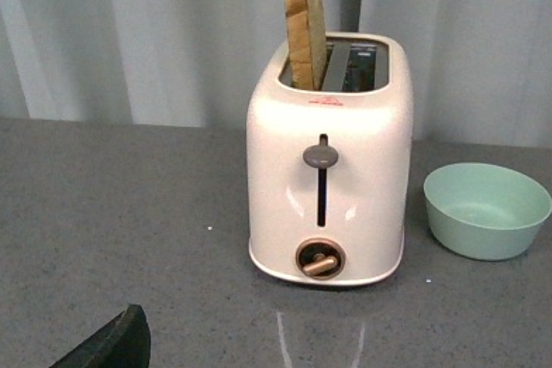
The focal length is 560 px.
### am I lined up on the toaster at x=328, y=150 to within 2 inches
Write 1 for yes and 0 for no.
0

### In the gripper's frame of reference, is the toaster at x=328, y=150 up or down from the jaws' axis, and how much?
down: 3.4 inches

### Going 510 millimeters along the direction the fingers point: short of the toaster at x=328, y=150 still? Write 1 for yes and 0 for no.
0

